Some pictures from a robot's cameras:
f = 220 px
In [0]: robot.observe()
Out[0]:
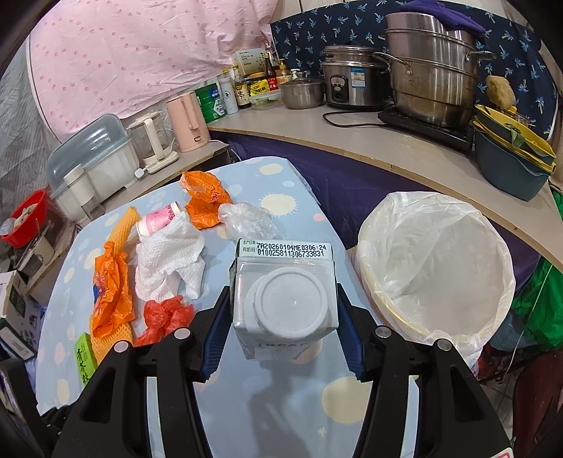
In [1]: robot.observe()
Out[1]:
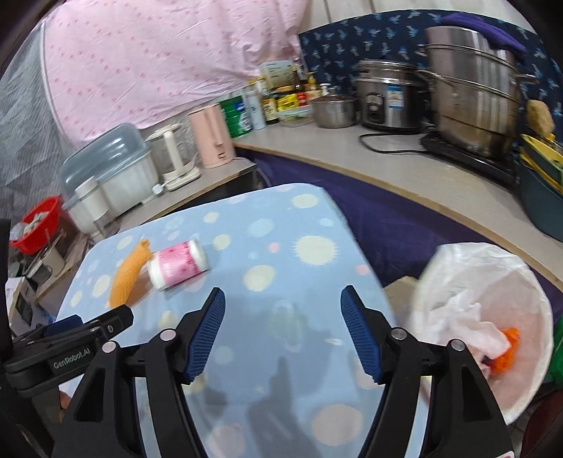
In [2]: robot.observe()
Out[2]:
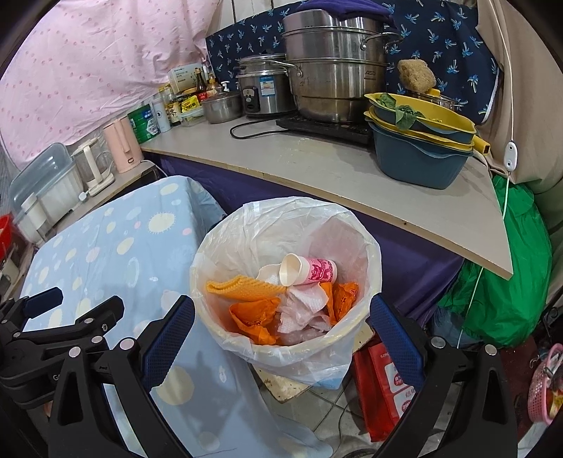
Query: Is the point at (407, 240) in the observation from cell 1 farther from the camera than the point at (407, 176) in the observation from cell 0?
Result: Yes.
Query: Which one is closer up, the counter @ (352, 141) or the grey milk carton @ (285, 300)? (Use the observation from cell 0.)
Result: The grey milk carton.
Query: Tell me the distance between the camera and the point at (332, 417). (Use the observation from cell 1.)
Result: 6.0 in.
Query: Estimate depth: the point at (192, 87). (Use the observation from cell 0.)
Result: 32.7 in.
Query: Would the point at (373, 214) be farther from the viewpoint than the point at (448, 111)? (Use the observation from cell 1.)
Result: Yes.
